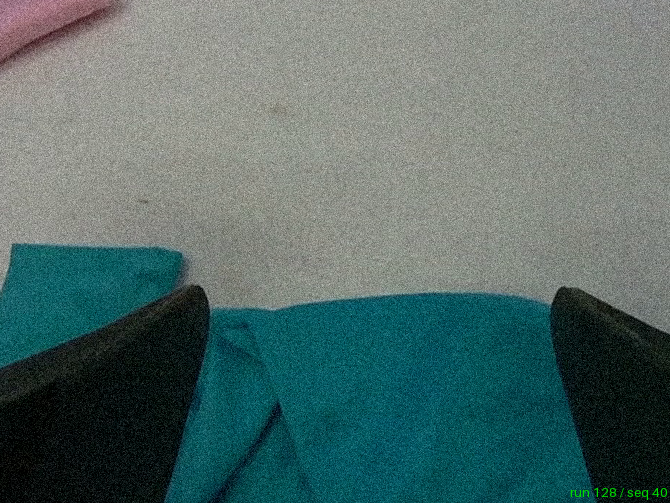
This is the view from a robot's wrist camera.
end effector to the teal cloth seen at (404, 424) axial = 4 cm
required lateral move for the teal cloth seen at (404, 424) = Right
